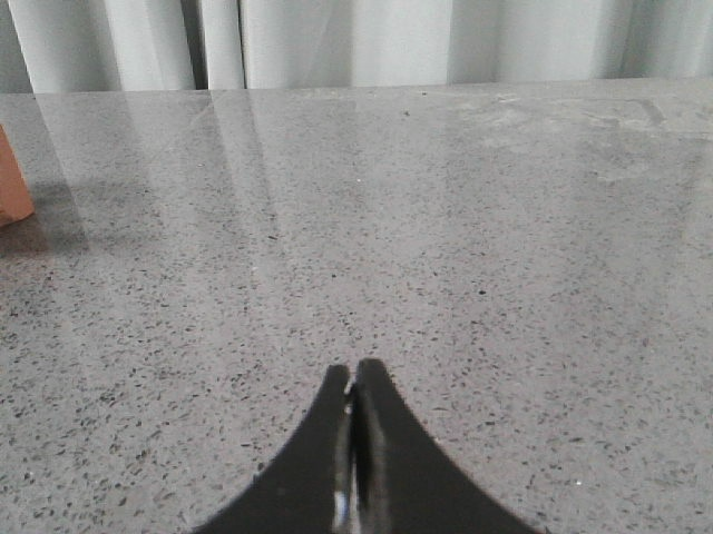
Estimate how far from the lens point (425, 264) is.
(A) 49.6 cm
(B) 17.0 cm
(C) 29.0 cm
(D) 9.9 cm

C

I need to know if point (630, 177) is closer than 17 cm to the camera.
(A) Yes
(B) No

B

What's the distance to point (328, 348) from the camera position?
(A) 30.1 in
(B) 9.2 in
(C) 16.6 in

B

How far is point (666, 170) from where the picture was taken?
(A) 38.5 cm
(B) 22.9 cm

A

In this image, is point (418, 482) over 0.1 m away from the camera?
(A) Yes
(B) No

B

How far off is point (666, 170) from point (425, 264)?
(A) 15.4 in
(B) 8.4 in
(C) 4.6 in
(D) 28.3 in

B

